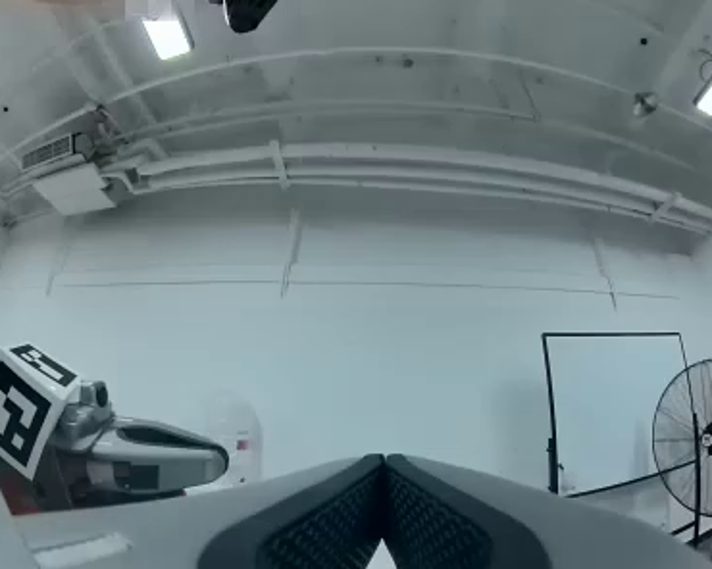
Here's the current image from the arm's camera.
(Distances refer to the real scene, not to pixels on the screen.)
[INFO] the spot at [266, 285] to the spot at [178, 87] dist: 1.85 metres.
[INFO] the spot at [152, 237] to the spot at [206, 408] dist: 1.76 metres.
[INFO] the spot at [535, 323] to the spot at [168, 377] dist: 2.55 metres.
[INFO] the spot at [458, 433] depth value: 1.47 metres.
